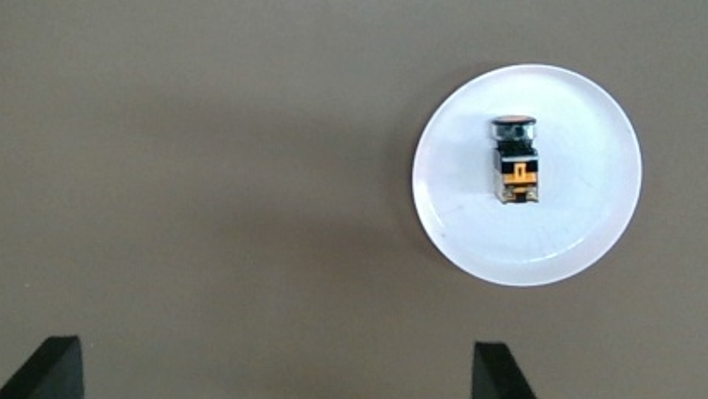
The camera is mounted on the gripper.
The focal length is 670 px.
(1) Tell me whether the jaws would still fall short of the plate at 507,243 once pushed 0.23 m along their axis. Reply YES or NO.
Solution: YES
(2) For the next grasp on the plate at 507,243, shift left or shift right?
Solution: Compared with the jaws, the plate at 507,243 is off to the right.
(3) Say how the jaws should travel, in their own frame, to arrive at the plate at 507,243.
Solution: In the end effector's own frame, reaching the plate at 507,243 takes a move of 0.167 m to the right, 0.093 m down and 0.387 m forward.
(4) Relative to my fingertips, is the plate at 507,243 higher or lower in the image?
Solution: In the image, the plate at 507,243 appears higher than the fingertips.
